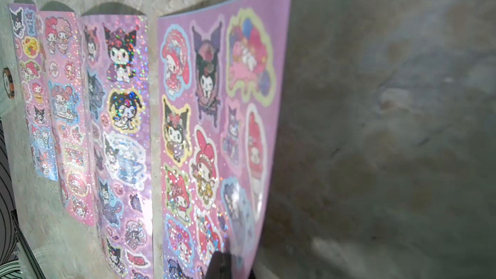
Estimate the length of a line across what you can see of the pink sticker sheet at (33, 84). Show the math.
Real size ≈ 17.3 cm
Opposite edges: (22, 4), (47, 177)
Size in the image = sqrt((47 - 22)^2 + (177 - 4)^2) = 175 px
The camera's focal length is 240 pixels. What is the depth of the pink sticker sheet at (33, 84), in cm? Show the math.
Distance from the camera = focal length * real size / size in the image = 240 * 17.3 / 175 = 23.7 cm
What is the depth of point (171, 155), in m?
0.108
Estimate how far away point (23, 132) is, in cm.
32.9
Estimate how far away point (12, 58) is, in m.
0.298
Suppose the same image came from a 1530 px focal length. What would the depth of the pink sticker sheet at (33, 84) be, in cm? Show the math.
Distance from the camera = focal length * real size / size in the image = 1530 * 17.3 / 175 = 151.3 cm
